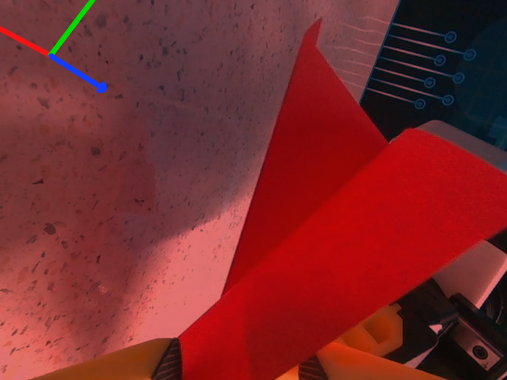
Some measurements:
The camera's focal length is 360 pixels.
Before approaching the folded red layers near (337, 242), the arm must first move 23 millimetres right and 29 millimetres up.
